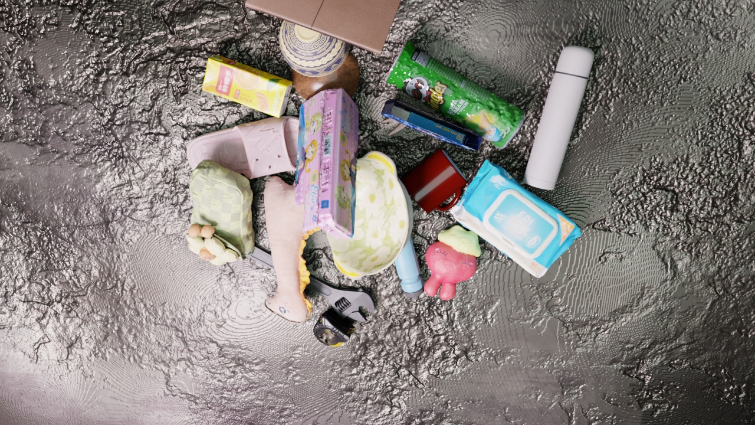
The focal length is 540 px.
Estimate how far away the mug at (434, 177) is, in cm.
90.5
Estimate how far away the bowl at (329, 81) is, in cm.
88.4
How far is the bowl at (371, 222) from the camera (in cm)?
89.8
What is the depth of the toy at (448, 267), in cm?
94.2
